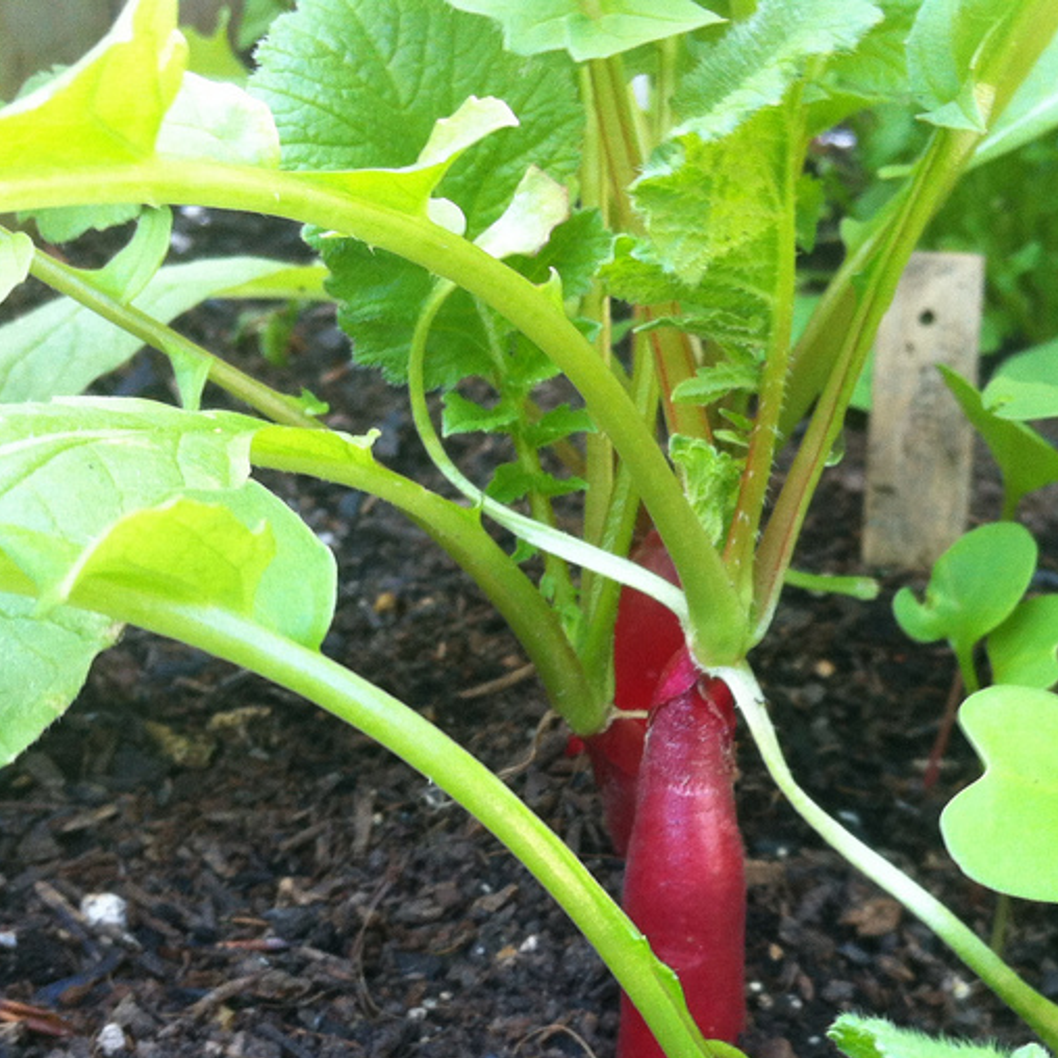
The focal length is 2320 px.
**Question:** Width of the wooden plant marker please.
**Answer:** 16 mm

